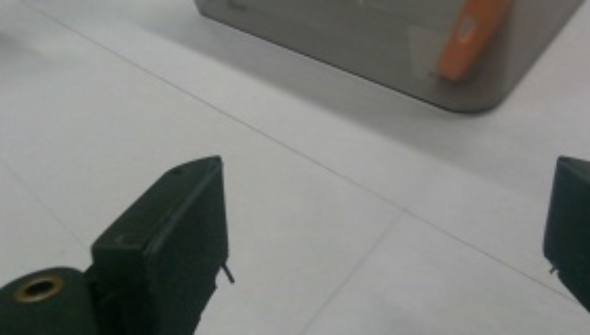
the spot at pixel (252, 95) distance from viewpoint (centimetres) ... 26
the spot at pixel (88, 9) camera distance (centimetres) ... 37
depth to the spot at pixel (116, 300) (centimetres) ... 7
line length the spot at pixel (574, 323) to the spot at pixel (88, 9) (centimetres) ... 38
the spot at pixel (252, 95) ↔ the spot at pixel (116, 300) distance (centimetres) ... 20
